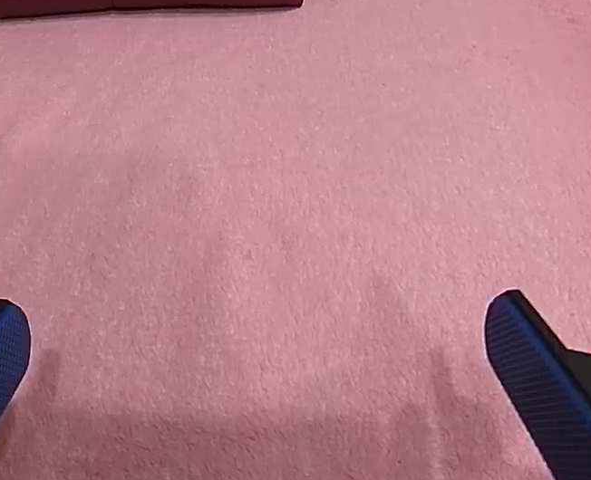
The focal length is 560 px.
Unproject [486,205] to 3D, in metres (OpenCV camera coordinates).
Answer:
(0.065, -0.010, 0.183)

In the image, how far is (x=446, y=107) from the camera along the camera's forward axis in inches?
8.44

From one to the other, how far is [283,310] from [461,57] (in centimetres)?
15.2

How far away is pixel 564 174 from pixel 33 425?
7.60 inches

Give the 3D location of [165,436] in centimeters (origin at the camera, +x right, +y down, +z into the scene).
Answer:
(-3.1, 5.0, 13.0)

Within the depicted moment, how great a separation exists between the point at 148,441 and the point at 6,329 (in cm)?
4.7

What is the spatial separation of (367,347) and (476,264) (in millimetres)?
46

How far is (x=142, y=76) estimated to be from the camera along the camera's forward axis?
219 millimetres

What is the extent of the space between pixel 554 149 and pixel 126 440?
7.10 inches

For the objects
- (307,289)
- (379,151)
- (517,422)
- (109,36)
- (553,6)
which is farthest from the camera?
(553,6)

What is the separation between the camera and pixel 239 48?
0.23 metres

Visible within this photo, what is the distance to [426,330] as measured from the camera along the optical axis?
15.3 cm

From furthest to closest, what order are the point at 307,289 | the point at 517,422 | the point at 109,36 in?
1. the point at 109,36
2. the point at 307,289
3. the point at 517,422

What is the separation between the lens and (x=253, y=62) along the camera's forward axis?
0.23m

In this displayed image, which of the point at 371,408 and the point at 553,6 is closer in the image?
the point at 371,408

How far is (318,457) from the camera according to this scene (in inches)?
5.10

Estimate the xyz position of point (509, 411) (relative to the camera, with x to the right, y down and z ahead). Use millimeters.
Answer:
(57, 48, 138)

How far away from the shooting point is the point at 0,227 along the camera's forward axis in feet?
0.54

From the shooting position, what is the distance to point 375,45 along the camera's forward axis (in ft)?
0.79

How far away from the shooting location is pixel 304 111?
20.9 centimetres

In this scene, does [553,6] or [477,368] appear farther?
[553,6]

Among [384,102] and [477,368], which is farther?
[384,102]

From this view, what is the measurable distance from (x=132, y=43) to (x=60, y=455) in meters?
0.18
